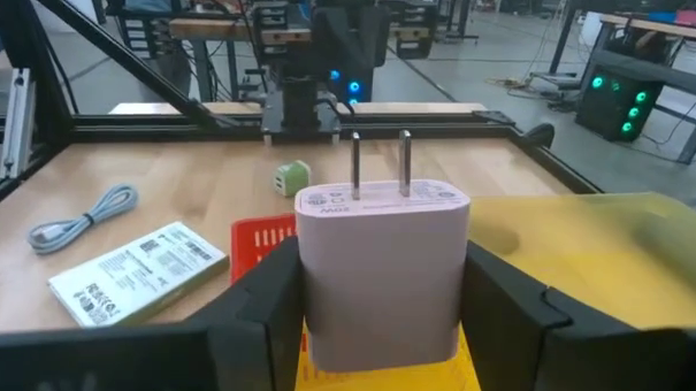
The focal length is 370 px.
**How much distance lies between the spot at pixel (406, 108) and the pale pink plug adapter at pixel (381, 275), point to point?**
About 69.5 centimetres.

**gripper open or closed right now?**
Closed on an object

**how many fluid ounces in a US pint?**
There are 16 US fluid ounces in a US pint.

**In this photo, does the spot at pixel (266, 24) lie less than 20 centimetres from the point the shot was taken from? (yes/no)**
No.

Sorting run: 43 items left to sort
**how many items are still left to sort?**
43 items

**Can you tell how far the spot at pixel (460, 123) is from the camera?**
About 68.0 centimetres.

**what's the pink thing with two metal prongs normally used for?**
It plugs into a wall outlet to charge or power devices.

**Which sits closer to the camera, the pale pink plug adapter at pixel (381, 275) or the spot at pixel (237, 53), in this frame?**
The pale pink plug adapter at pixel (381, 275).

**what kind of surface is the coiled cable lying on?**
It's lying on a light wood tabletop.

